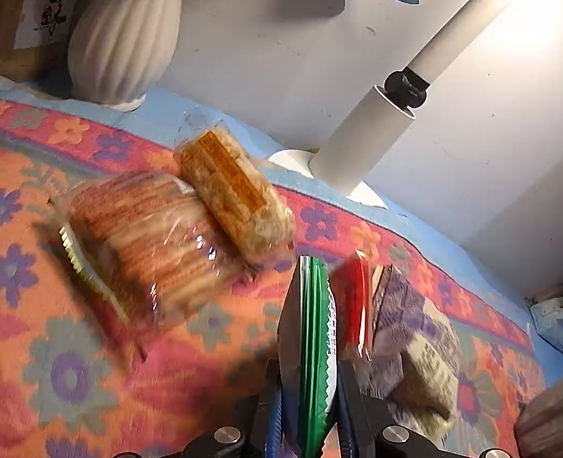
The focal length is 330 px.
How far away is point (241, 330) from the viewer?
0.549 ft

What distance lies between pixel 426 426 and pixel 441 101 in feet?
1.023

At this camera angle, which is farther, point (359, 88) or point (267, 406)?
point (359, 88)

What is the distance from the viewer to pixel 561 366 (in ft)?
1.405

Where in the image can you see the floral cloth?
[4, 335]

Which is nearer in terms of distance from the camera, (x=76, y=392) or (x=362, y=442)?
(x=362, y=442)

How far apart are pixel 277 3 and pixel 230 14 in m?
0.045

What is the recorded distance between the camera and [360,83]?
0.312m

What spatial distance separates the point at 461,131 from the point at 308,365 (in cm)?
34.8

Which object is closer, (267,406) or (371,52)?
(267,406)

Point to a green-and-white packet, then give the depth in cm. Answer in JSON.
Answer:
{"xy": [312, 362], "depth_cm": 9.2}

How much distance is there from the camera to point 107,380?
116 millimetres

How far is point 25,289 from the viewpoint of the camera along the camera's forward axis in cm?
11.9

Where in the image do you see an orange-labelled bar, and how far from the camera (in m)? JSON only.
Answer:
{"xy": [234, 197], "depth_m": 0.163}

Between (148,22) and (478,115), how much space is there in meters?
0.338

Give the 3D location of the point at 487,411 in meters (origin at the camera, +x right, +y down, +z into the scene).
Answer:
(0.181, 0.153, 0.218)

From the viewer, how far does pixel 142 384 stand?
12.3 cm

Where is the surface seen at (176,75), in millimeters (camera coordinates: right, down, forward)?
(-109, -163, 310)

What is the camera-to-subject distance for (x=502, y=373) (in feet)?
0.878

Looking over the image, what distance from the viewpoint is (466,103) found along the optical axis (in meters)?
0.308

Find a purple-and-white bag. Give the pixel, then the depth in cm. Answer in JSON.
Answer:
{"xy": [415, 352], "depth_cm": 14.9}
